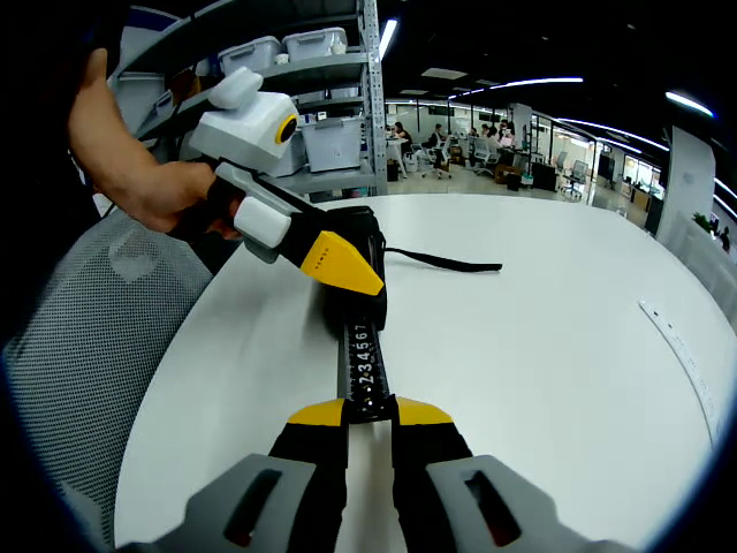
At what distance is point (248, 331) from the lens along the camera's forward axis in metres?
0.203

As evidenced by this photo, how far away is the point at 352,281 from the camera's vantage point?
0.523 feet

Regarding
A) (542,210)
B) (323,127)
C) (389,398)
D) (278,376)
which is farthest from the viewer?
(323,127)

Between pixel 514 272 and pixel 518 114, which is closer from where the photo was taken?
pixel 514 272

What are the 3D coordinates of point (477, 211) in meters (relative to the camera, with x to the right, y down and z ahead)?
(0.201, -0.142, 0.428)

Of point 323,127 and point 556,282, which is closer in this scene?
point 556,282

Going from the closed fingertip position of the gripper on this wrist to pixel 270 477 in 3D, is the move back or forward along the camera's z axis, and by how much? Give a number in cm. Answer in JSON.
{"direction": "back", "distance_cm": 7.7}

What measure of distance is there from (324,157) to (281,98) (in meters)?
1.051

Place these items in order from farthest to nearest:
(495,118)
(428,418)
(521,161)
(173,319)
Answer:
(495,118), (521,161), (173,319), (428,418)

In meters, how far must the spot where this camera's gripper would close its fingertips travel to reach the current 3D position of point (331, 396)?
0.043

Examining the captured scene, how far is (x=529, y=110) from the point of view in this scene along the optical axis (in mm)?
3808

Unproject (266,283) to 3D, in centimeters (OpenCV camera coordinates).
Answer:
(-12.5, -0.1, 26.6)

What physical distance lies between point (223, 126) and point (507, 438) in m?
0.278

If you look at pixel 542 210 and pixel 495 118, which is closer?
pixel 542 210

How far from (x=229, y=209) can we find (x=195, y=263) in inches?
8.31

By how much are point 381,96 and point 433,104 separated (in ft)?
18.878

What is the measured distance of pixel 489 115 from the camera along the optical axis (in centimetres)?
451.4

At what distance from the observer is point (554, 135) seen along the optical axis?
12.155ft

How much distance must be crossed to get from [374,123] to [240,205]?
2.927ft

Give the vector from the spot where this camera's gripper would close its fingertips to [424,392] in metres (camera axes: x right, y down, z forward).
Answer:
(0.030, 0.010, 0.023)

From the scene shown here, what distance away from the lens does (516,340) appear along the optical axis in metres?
0.175

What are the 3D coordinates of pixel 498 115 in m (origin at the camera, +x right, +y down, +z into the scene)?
(3.164, -4.288, 4.487)

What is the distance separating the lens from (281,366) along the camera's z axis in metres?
0.170

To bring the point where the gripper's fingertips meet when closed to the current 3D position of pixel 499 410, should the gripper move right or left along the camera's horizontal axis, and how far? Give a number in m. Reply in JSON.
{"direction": "right", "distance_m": 0.078}

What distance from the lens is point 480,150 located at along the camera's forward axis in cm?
417.9

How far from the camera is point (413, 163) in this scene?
4024 millimetres

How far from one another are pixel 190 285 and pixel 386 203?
0.388m
